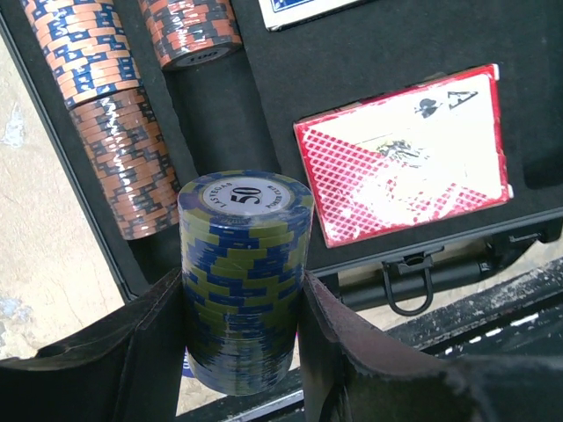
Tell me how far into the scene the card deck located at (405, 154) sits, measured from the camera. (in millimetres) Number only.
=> 179
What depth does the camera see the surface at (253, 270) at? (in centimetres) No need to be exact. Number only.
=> 10
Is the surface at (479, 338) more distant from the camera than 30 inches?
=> No
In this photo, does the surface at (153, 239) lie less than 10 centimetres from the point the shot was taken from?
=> No
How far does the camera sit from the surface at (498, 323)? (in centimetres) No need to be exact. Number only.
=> 28
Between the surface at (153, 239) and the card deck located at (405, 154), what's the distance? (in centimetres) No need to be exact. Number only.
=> 15
